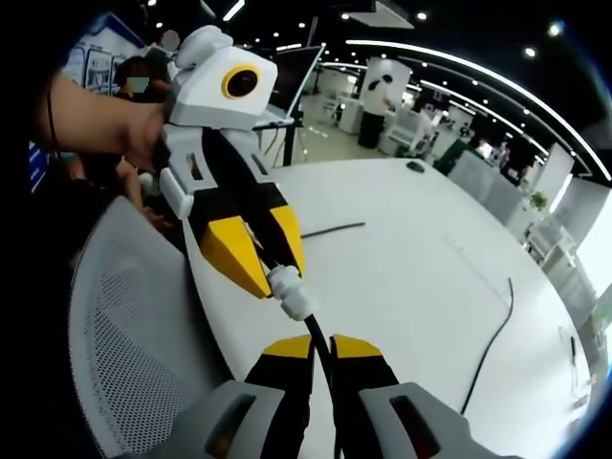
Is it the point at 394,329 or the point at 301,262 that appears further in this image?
the point at 394,329

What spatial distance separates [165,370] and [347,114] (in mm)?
4471

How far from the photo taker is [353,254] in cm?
38.1

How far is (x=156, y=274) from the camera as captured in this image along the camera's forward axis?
0.217 meters

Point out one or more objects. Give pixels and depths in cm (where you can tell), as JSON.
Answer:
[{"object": "gland", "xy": [292, 292], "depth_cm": 10.8}, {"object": "cable", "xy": [321, 356]}, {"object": "mesh chair", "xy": [124, 324]}]

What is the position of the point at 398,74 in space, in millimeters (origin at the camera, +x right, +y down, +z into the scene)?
(2170, -4272, 3647)

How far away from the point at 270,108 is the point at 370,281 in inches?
22.90

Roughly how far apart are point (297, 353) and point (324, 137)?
383.3 centimetres

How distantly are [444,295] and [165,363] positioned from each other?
1.563 feet

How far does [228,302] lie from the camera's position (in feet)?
0.877

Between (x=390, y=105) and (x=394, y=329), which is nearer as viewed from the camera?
(x=394, y=329)

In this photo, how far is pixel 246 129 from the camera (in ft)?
0.497

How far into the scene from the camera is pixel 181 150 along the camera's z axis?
10.1 cm

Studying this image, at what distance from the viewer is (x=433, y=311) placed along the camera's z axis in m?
0.313

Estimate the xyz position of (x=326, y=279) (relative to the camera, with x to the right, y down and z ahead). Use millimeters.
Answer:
(19, 69, 330)

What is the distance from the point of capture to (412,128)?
2491 mm

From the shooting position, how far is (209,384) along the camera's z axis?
0.587 feet

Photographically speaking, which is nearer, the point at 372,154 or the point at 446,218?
the point at 446,218
